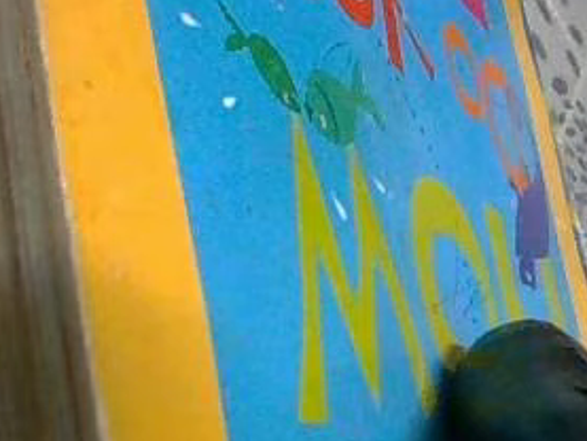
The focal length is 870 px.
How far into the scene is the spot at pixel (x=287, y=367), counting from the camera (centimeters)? 7 centimeters
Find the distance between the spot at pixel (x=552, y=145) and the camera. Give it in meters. 0.21 meters
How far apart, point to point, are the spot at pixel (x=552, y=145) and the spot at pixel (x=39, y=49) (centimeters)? 17 centimeters
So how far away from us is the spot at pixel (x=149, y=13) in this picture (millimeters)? 72 millimeters
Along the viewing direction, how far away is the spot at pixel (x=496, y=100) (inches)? 6 inches
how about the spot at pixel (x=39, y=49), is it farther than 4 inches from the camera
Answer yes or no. no
